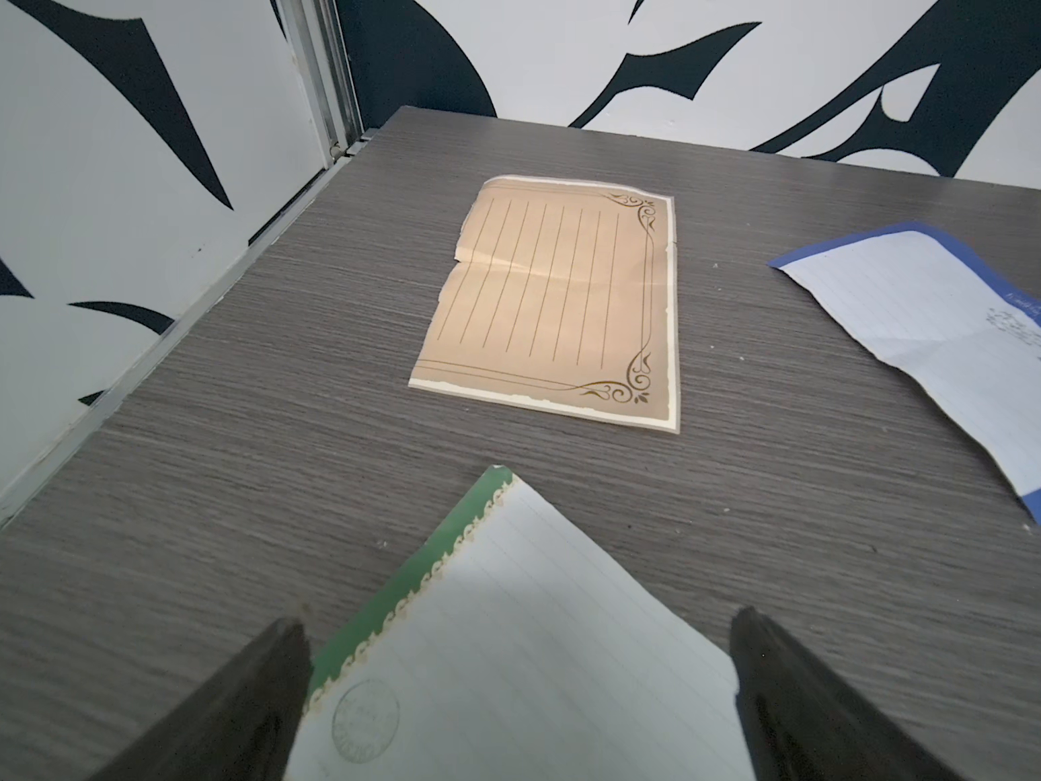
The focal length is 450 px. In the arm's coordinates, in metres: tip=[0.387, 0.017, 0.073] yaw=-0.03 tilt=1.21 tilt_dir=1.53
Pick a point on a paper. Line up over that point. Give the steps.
Paper: pixel (553, 326)
Spot straight below the gripper: (509, 698)
Offset right in the picture ≈ 0.022 m
Offset up in the picture ≈ 0.155 m
Picture right, in the arm's axes = (cos(yaw), sin(yaw)) = (cos(-0.03), sin(-0.03)) = (1.000, -0.030)
Picture up, in the arm's axes = (-sin(yaw), cos(yaw)) = (0.030, 1.000)
Move = offset right × picture right + offset up × picture up = 0.022 × (1.000, -0.030) + 0.155 × (0.030, 1.000) = (0.027, 0.154) m
New position = tip + move = (0.387, 0.017) + (0.027, 0.154) = (0.414, 0.171) m
Distance to move = √(0.027² + 0.154²) = 0.156 m
Lined up before the move (within 0.02 m)? 0.156 ≥ 0.02, so no
